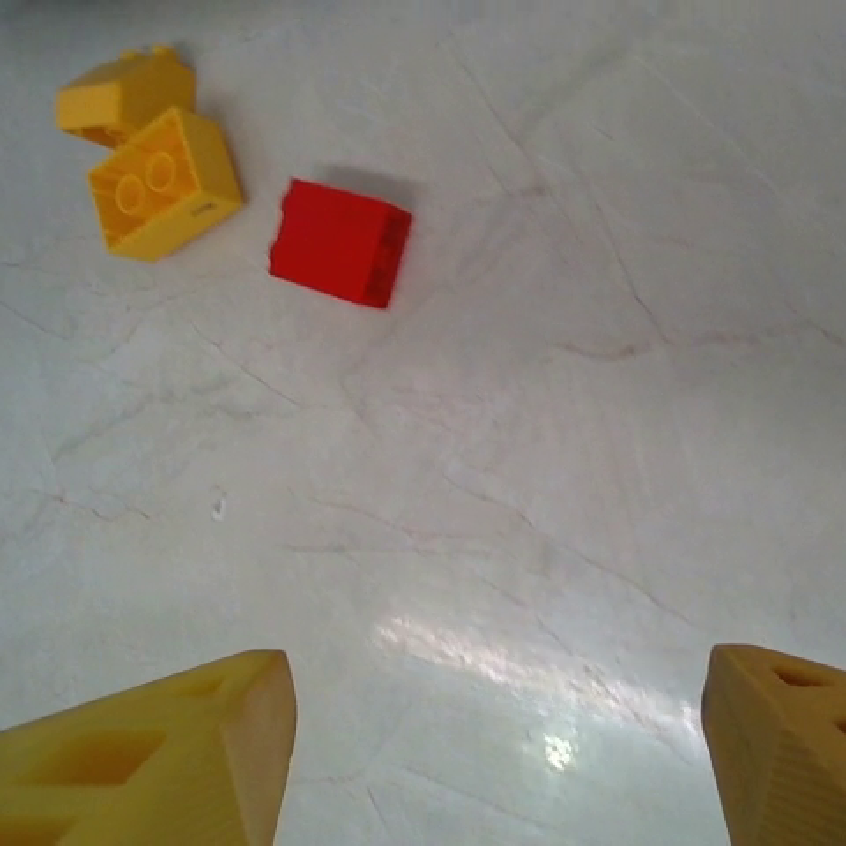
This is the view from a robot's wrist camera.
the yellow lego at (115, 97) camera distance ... 9in
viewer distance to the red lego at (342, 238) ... 8in
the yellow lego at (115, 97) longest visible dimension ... 2in
